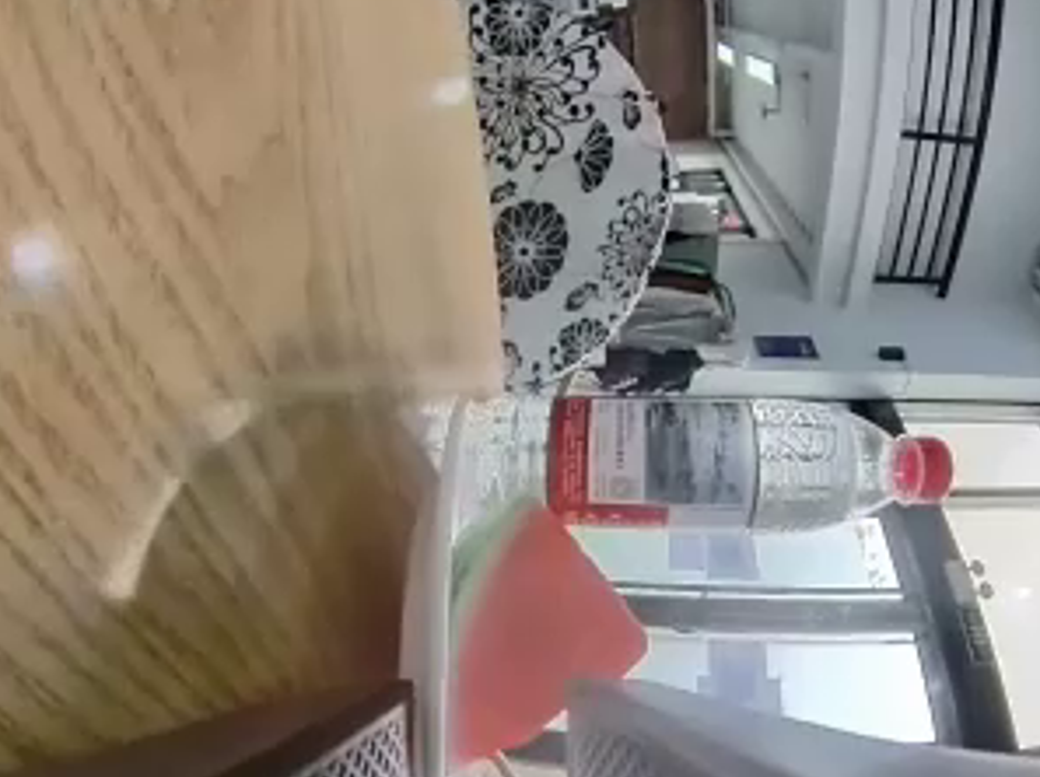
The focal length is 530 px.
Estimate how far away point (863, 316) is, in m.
3.477
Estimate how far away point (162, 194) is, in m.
0.067
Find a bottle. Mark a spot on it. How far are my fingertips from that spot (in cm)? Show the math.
Where the fingertips would meet: pixel (543, 670), depth ≈ 11.0 cm
Bottle: pixel (628, 460), depth ≈ 20.9 cm
Forward = object depth - fingertip depth = 20.9 - 11.0 = 9.9 cm
Right of the fingertips ≈ 4.1 cm
Down from the fingertips ≈ -4.0 cm
Straight-line distance = √(forward² + right² + down²) = √(9.9² + 4.1² + (-4.0)²) = 11.4 cm
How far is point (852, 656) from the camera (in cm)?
220.9
